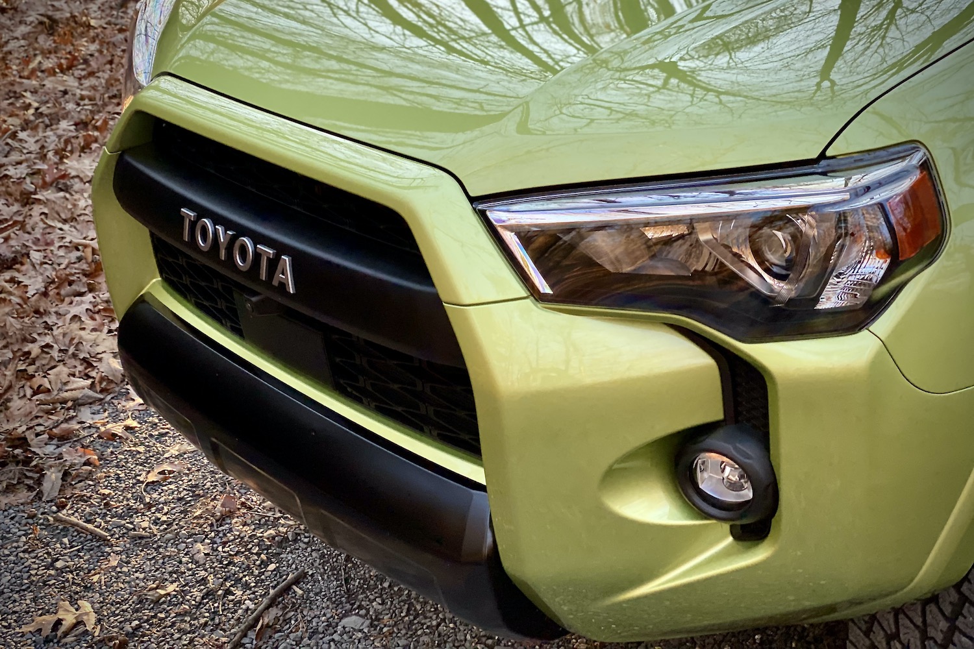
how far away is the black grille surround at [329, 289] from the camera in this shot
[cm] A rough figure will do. 189 cm.
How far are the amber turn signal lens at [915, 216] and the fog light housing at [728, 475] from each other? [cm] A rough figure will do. 41 cm.
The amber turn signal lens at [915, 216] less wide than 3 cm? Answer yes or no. No.
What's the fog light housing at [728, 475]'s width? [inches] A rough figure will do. 5 in.
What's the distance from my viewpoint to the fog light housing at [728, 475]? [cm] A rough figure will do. 174 cm.
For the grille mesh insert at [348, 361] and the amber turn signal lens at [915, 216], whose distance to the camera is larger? The grille mesh insert.
